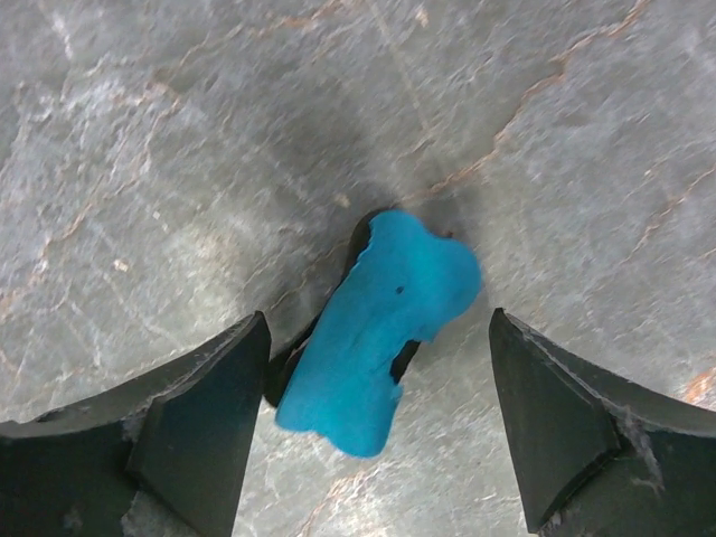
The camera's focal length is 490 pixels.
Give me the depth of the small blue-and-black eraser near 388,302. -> about 13.4 cm
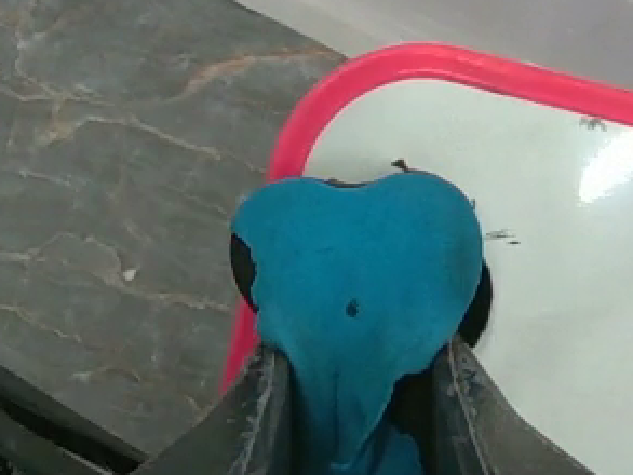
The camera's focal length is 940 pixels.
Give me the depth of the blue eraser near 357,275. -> about 13.5 cm
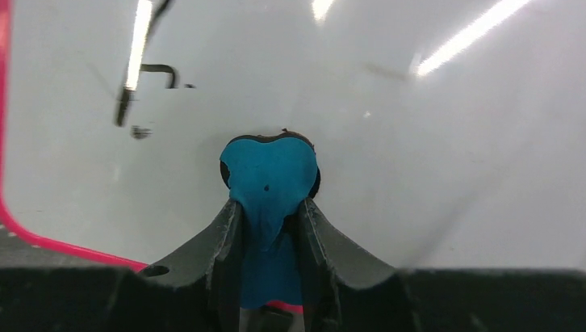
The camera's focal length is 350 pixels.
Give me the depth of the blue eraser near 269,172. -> about 13.2 cm
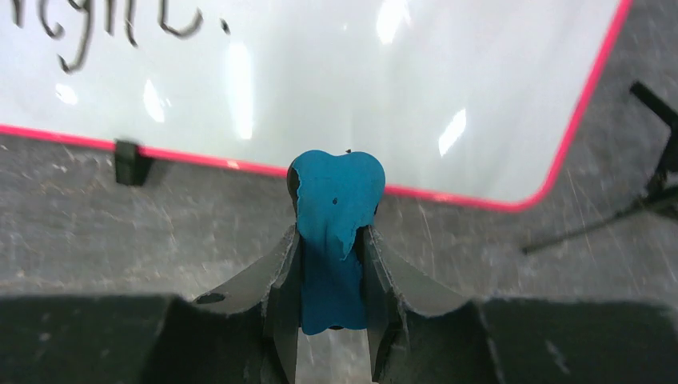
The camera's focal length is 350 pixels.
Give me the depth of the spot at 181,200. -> about 24.7 cm
